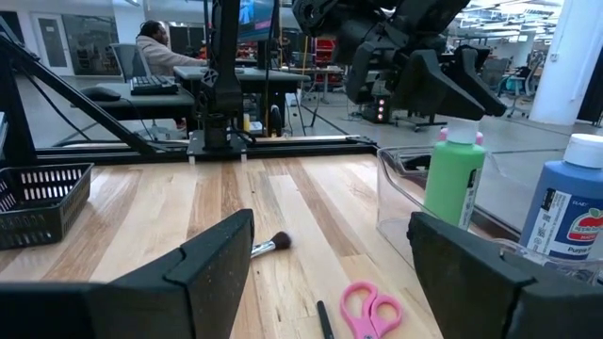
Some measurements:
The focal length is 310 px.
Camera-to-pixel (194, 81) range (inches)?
41.4
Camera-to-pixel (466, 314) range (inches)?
2.9
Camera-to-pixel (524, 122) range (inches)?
199.1
